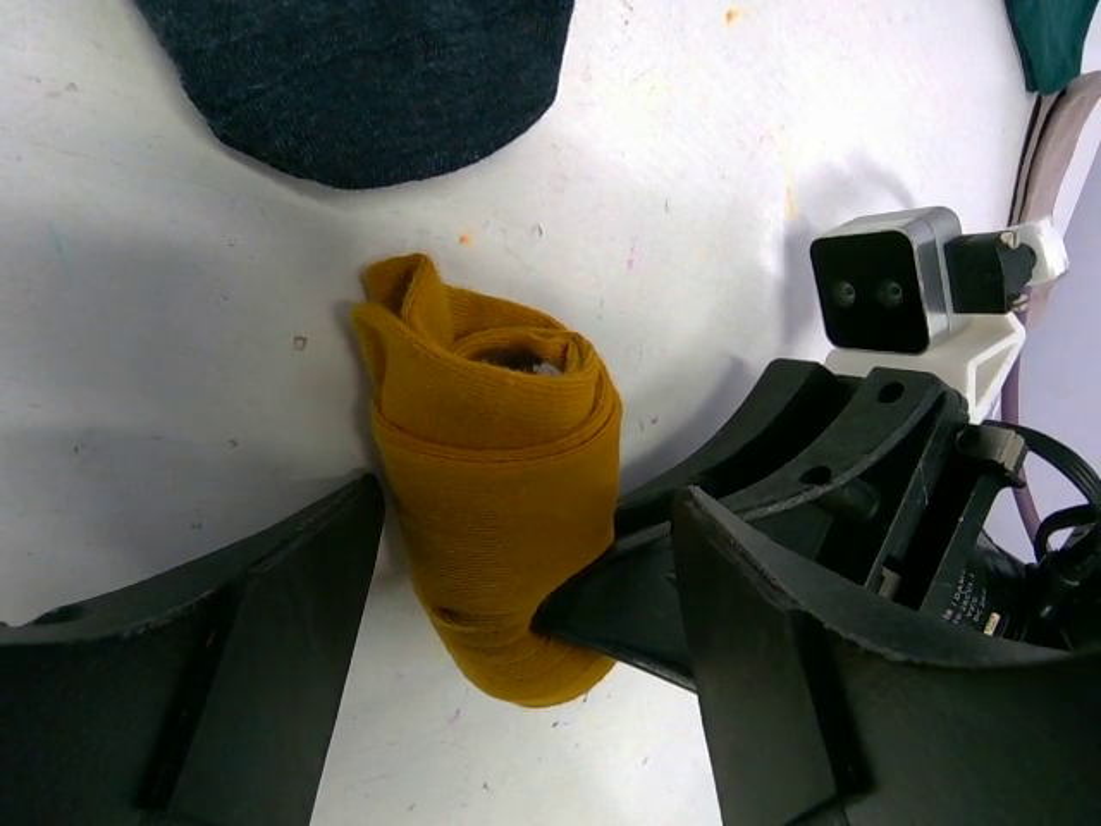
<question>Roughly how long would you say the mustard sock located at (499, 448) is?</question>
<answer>0.102 m</answer>
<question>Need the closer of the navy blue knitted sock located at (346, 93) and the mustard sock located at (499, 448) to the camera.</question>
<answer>The navy blue knitted sock</answer>
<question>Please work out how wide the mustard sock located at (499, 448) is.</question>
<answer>0.048 m</answer>
